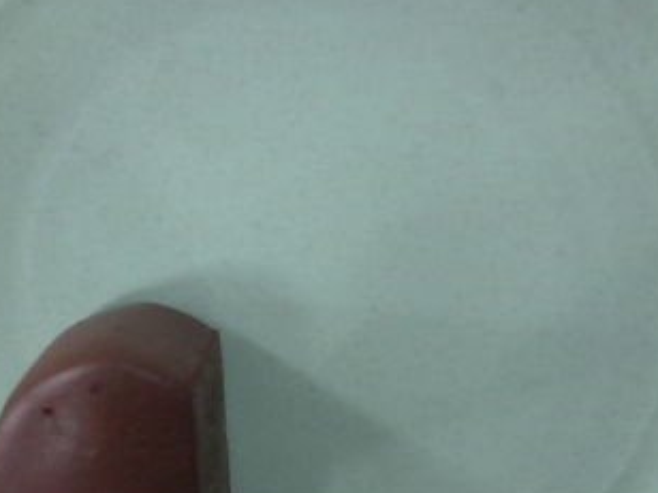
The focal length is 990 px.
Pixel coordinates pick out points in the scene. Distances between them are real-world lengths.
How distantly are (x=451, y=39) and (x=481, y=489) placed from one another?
0.281 ft

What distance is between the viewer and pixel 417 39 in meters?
0.175

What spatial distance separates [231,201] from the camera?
0.185 metres

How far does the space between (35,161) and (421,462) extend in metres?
0.095

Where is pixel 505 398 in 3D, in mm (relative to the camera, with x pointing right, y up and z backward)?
(33, -29, -189)

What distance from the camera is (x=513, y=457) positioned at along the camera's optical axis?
0.192 m

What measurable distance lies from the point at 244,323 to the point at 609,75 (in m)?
0.078

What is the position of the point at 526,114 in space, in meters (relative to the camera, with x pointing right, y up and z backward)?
(0.033, 0.022, -0.176)

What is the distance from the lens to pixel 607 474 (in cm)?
19.1

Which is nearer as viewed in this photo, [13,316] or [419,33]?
[419,33]

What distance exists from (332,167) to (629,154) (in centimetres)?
5.0

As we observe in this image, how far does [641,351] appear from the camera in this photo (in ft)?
0.604

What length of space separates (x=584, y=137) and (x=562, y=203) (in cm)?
1.2

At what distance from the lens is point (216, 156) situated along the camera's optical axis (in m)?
0.183

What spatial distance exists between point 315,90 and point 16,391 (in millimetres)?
75

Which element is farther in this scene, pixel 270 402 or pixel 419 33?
pixel 270 402

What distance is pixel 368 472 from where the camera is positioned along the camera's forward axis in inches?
7.72

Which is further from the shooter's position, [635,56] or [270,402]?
[270,402]

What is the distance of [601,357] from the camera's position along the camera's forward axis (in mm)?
185

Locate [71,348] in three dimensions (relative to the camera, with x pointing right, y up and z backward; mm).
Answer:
(-45, -18, -169)

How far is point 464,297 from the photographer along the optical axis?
185 millimetres
